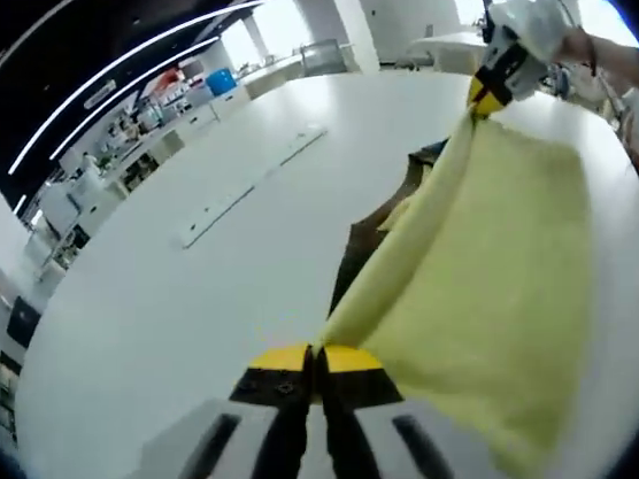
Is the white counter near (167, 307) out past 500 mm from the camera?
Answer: nope
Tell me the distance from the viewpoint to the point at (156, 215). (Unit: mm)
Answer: around 400 mm
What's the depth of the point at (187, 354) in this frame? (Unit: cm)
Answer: around 17.6 cm
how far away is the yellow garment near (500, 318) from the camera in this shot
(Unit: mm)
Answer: around 110 mm
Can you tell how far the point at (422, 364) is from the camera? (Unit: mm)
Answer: around 107 mm
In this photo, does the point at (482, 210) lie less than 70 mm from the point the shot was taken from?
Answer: nope
